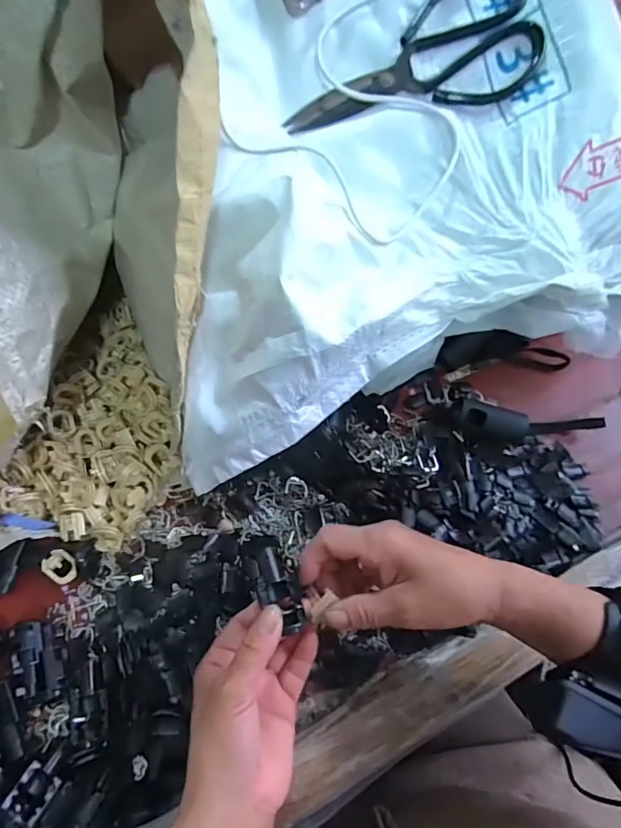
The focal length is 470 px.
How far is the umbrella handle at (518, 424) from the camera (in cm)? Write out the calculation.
Edge pixels: (452, 409), (598, 429)
True size ≈ 13.8 cm
Size in the image = √((598 - 452)² + (429 - 409)²) = 147 px
Depth = focal length · true size / size in the image = 470 · 13.8 / 147 = 44.1 cm
